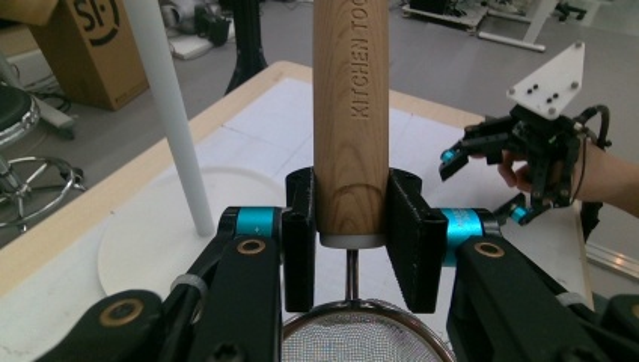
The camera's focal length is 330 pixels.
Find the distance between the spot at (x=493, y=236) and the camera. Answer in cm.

7.4 cm

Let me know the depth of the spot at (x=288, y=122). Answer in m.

0.531 m

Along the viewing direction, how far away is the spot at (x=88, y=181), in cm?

128.2 cm

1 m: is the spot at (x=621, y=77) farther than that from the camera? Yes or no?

yes

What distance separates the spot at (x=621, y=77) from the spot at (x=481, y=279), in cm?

309.0 cm

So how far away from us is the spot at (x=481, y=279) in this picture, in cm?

6.0 cm

